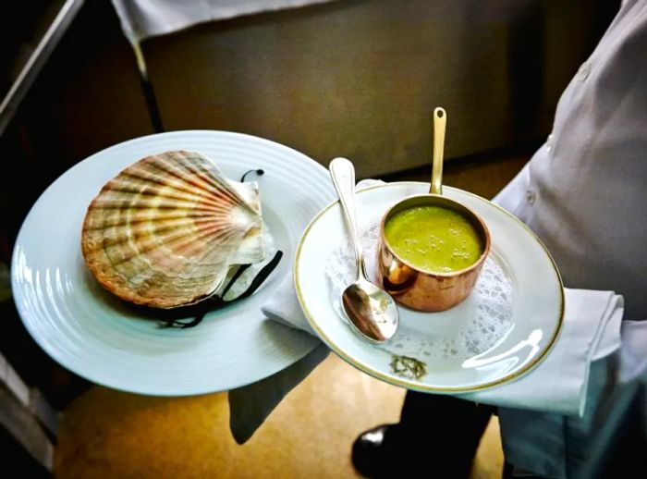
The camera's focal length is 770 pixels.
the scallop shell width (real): 14.7 centimeters
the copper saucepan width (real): 7.8 centimeters
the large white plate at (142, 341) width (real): 25.1 centimeters
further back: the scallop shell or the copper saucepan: the scallop shell
